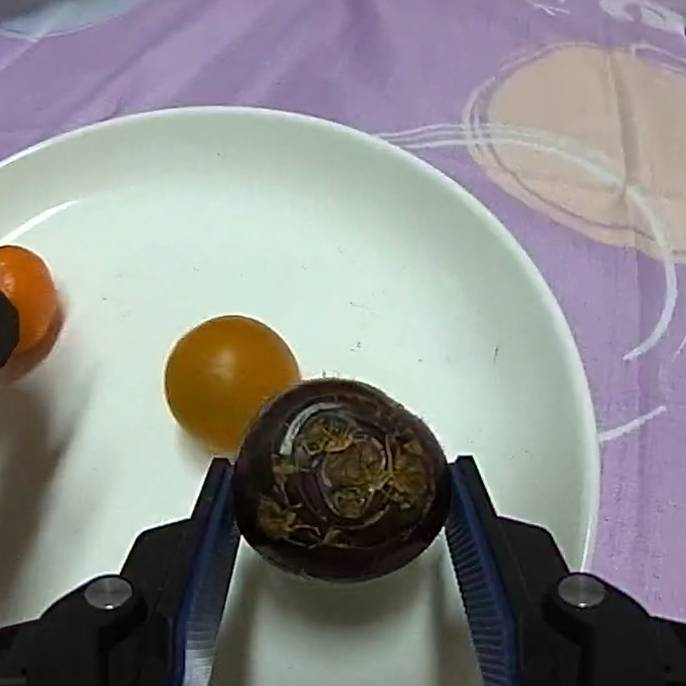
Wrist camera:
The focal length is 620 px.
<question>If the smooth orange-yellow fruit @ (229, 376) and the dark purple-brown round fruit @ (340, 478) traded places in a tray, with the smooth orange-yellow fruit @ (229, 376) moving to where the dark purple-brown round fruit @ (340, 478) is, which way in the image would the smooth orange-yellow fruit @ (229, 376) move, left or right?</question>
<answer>right</answer>
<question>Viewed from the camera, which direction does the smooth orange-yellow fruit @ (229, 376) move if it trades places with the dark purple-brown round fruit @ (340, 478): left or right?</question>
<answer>right</answer>
